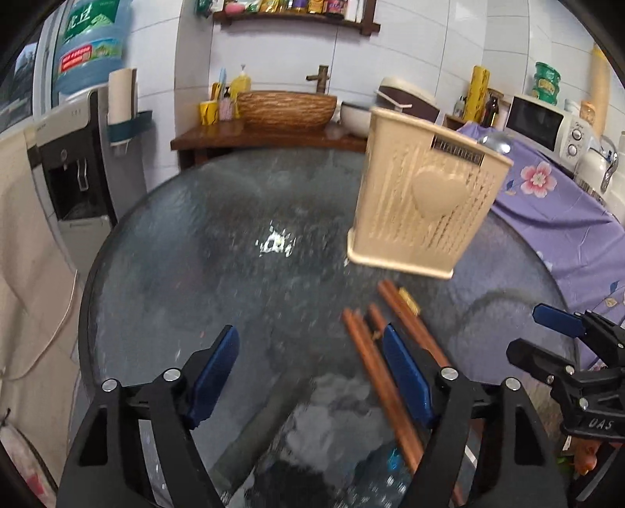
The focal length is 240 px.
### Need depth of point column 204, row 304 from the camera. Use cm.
approx. 19.3 cm

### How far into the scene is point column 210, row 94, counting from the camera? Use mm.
approx. 864 mm

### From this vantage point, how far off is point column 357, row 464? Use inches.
approx. 4.4 in

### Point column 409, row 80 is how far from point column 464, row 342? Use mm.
approx. 1307 mm

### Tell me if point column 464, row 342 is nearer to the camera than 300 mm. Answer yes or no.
yes

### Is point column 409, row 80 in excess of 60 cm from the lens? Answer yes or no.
yes

